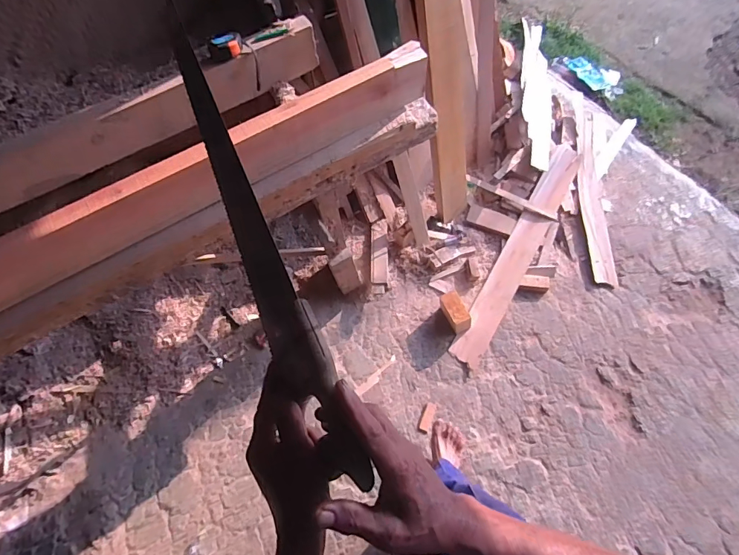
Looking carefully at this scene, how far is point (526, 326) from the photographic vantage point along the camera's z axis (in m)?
1.517

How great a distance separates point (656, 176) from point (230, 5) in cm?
168.9

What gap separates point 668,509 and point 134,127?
177.2cm

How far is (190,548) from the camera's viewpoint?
1.221 m

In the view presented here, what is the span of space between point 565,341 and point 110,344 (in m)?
1.476

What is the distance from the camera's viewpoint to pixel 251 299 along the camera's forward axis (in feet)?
4.993

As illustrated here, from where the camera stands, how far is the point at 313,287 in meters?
1.563

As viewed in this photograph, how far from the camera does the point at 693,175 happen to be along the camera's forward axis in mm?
1927

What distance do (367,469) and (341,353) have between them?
112.7 cm

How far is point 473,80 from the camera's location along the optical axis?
5.186 ft

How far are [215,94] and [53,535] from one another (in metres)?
1.302

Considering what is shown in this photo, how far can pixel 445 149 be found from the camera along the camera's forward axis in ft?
4.841

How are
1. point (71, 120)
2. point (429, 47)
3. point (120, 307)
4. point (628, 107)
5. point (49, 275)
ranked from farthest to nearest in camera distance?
point (628, 107), point (120, 307), point (429, 47), point (71, 120), point (49, 275)

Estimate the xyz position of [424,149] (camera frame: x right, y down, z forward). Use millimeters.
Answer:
(204, -470, 1613)

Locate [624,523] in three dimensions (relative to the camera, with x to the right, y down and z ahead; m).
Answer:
(0.719, 0.693, 1.235)

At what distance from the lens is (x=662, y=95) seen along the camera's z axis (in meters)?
2.084

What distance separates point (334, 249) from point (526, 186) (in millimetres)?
839

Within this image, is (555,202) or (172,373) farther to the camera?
(555,202)

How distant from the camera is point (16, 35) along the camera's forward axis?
3.563 feet

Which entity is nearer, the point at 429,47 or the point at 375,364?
the point at 429,47

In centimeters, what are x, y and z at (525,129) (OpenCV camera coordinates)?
(59.2, -56.1, 166.2)

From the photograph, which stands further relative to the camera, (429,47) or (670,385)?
(670,385)

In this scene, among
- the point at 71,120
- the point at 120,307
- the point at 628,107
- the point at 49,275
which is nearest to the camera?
the point at 49,275
